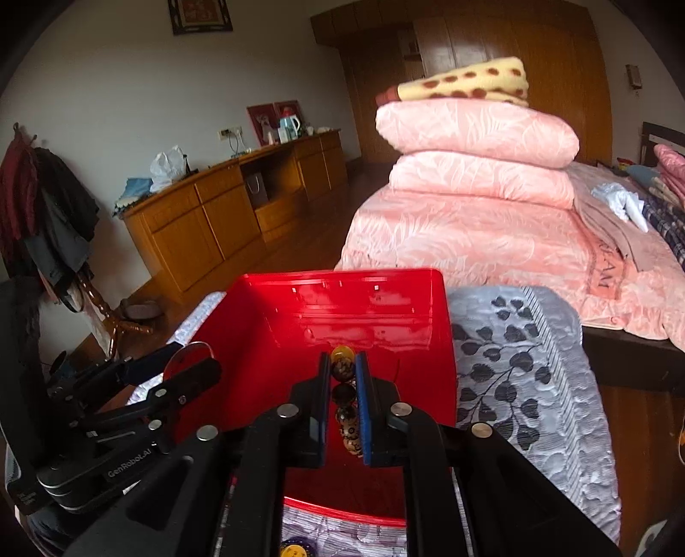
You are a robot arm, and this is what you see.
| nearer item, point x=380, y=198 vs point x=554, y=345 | Point x=554, y=345 |
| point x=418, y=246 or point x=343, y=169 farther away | Point x=343, y=169 |
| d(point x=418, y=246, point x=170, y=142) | 198.8 centimeters |
